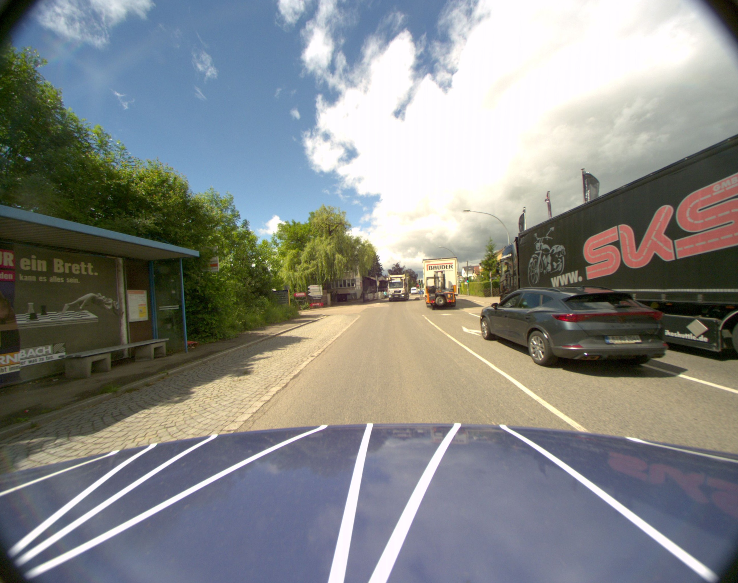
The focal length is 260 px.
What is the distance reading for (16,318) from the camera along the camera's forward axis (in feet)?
15.5

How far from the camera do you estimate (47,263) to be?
5.19 metres

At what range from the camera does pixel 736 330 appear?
4697 mm

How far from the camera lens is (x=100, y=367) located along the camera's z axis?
5.45 metres

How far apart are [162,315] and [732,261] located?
12.8 metres

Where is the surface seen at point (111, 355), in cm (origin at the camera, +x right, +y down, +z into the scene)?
(-572, 135, 573)

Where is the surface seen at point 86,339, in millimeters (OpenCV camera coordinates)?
(-6306, 999, 5761)

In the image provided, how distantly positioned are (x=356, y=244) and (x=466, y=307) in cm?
2002

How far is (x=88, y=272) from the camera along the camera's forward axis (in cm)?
591

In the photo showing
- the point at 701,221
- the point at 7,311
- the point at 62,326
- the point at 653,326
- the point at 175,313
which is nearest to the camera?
the point at 653,326

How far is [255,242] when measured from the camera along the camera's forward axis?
17.7 meters

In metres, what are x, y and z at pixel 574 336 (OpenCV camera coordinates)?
(3.22, 0.66, 4.09)

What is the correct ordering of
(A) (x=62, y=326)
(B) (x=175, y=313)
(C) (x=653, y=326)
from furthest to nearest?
1. (B) (x=175, y=313)
2. (A) (x=62, y=326)
3. (C) (x=653, y=326)

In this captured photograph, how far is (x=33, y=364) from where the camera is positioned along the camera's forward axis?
489cm

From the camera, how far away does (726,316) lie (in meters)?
4.88

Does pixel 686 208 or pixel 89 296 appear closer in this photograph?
pixel 686 208

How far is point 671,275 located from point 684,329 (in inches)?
115

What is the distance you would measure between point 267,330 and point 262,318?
1987 mm

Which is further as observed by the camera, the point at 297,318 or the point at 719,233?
the point at 297,318

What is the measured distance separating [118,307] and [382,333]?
7.82m

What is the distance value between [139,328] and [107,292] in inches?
48.1

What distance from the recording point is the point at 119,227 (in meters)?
5.46

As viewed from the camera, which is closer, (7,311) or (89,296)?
(7,311)
